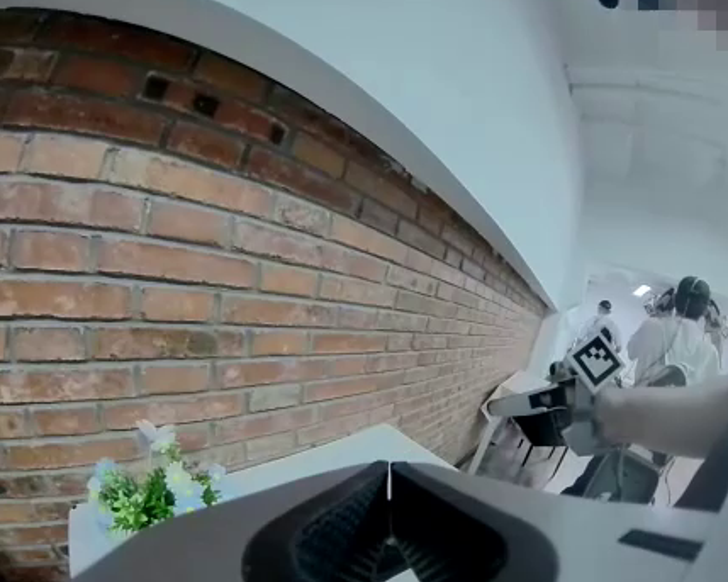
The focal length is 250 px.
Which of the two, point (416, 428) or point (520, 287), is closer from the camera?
point (416, 428)

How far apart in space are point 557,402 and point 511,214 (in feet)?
2.216

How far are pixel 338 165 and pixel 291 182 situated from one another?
0.354ft

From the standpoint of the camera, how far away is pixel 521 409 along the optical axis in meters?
0.285

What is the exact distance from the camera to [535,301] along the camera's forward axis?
1.894 m

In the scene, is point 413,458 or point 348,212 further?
point 413,458

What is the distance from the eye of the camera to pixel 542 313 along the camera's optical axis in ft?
7.485

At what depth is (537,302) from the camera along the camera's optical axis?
1968 mm

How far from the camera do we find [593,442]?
219mm

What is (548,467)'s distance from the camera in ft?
5.255

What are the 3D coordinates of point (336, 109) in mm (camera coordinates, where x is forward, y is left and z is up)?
(385, 45, 294)

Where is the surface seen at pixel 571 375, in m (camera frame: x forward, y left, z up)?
(0.263, -0.270, -0.101)

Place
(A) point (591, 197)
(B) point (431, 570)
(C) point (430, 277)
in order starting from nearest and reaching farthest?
1. (B) point (431, 570)
2. (C) point (430, 277)
3. (A) point (591, 197)

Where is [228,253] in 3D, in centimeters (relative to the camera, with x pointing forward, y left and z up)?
(38.3, 21.0, 6.3)

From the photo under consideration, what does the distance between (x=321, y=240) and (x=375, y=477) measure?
451 mm

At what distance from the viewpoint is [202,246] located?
35.5 cm

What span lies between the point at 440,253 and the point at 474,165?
0.286 metres

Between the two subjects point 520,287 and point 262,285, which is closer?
point 262,285

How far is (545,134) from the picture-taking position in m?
0.929

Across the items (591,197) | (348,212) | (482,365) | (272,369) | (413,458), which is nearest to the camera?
(272,369)

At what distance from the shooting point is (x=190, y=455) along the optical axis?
1.173ft

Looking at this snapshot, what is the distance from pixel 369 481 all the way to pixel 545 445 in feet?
1.186

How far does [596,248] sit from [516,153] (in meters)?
2.478
